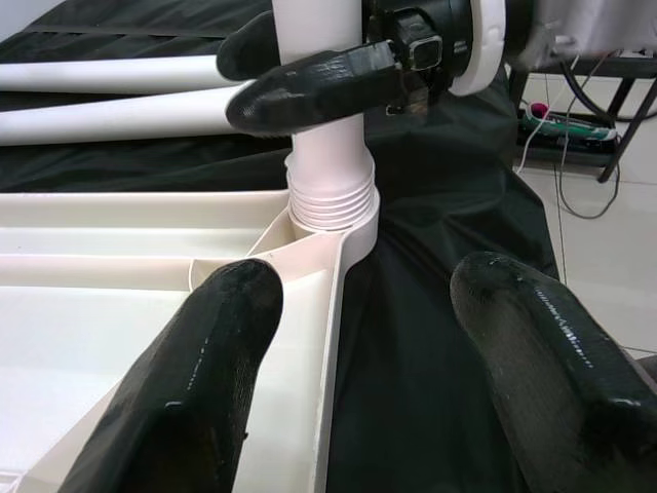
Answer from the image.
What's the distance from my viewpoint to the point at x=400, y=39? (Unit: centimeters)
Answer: about 14.7 cm
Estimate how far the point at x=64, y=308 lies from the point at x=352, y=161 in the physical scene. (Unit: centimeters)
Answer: about 19.3 cm
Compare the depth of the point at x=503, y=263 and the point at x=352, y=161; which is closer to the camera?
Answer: the point at x=503, y=263
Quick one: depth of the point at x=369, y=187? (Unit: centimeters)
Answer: about 23.2 cm
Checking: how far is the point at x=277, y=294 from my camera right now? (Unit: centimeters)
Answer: about 10.0 cm
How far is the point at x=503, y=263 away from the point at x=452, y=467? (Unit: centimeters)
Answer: about 13.8 cm
